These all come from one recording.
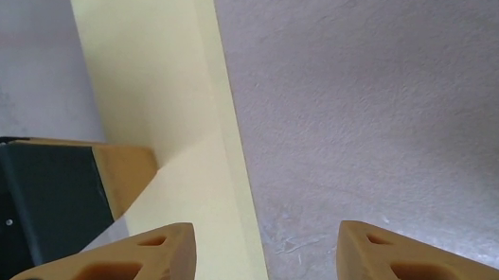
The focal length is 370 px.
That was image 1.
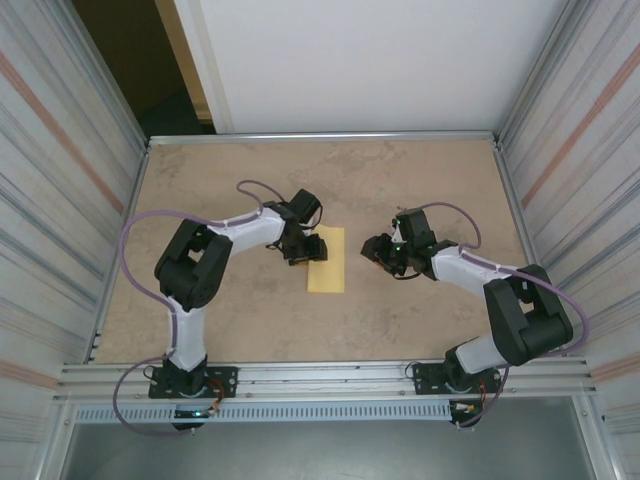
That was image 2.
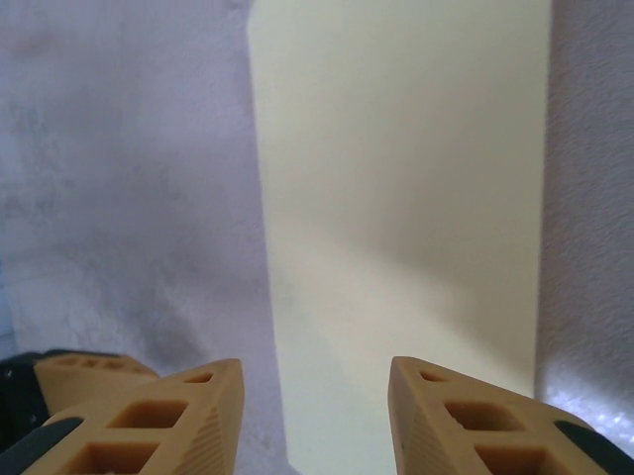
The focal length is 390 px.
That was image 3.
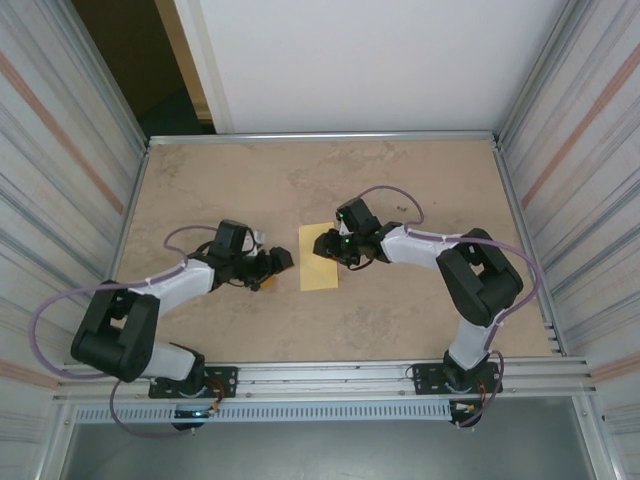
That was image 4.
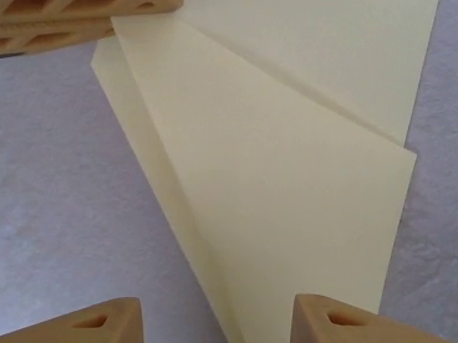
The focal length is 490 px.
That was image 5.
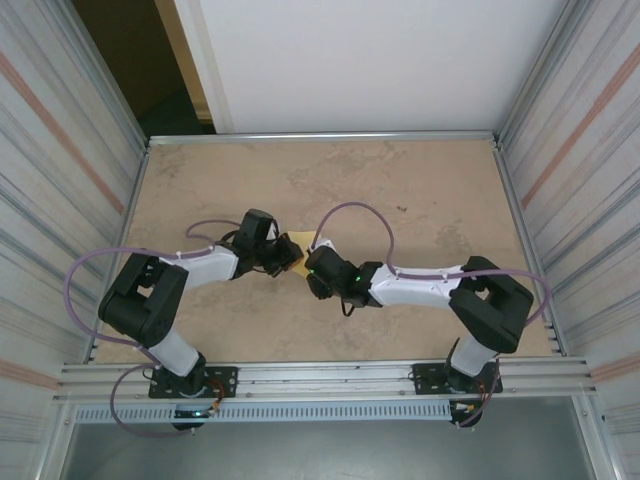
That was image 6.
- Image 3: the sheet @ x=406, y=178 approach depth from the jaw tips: 4.4 cm
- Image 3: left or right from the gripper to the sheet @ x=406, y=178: right
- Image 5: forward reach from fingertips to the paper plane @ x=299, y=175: 5.4 cm
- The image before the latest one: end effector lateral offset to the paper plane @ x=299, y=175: right 2.3 cm
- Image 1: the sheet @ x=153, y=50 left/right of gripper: left
